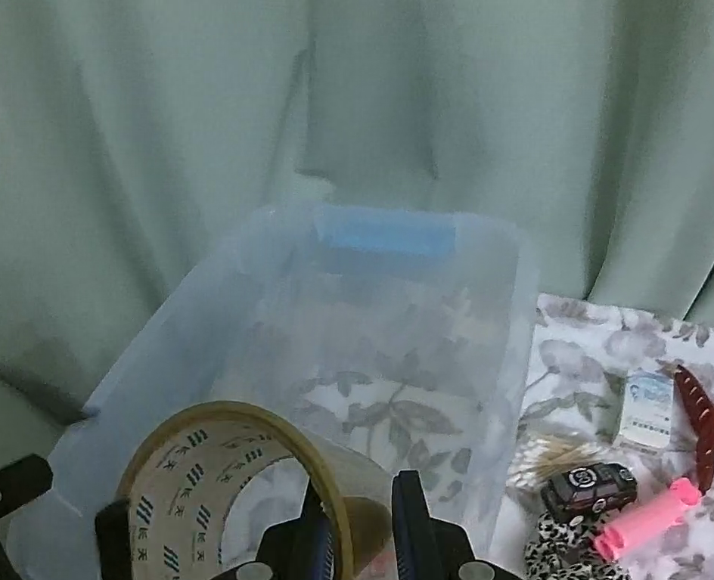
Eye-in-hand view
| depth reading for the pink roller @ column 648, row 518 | 8.9 in |
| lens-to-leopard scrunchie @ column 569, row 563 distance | 9.0 in |
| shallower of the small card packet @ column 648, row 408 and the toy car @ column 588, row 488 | the toy car |
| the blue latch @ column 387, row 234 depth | 12.5 in |
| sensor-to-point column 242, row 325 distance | 13.3 in |
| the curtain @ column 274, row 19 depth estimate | 13.0 in |
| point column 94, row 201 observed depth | 14.1 in |
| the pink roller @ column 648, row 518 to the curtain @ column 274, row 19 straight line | 17.9 in |
